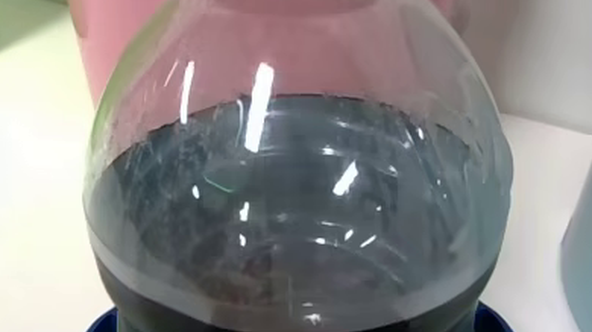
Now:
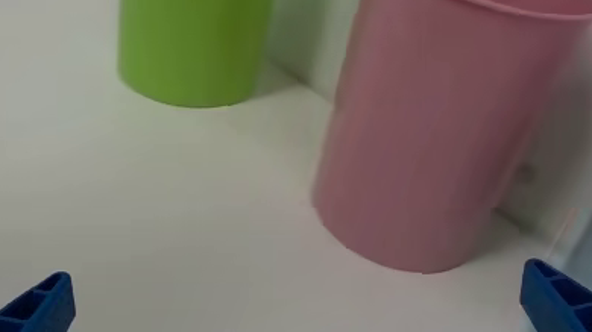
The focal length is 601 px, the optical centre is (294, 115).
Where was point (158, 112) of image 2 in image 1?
out of view
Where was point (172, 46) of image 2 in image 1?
out of view
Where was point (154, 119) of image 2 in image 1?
out of view
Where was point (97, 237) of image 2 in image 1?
out of view
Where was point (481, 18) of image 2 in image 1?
out of view
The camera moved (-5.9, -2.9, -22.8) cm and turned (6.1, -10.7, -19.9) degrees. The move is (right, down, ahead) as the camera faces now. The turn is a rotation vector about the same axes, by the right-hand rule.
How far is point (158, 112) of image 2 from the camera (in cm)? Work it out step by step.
In image 1: out of view, so can't triangulate
Depth by eye ≈ 57.5 cm
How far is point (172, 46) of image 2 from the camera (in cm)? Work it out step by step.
In image 1: out of view, so can't triangulate
Depth by eye ≈ 55.8 cm
